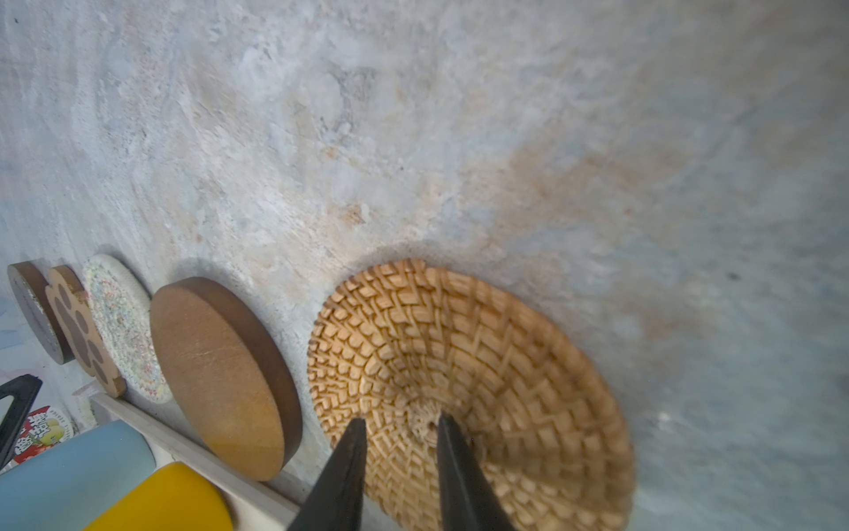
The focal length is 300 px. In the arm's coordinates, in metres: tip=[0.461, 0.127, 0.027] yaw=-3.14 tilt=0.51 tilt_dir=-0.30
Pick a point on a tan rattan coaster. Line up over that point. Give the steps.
Tan rattan coaster: at (426, 344)
Spot straight below the gripper: (408, 418)
Offset right in the picture ≈ 0.006 m
Offset up in the picture ≈ 0.029 m
Picture right, in the arm's axes = (cos(yaw), sin(yaw)) = (cos(-3.14), sin(-3.14)) = (-1.000, -0.002)
Picture up, in the arm's axes = (-sin(yaw), cos(yaw)) = (0.002, -1.000)
Move = offset right * picture right + offset up * picture up = 0.006 * (-1.000, -0.002) + 0.029 * (0.002, -1.000) = (-0.006, -0.029) m
Target = tip + move = (0.461, 0.127) + (-0.006, -0.029) = (0.455, 0.098) m
Length of the move = sqrt((-0.006)^2 + (-0.029)^2) = 0.030 m
Already lined up (within 0.02 m)? 0.030 >= 0.02, so no
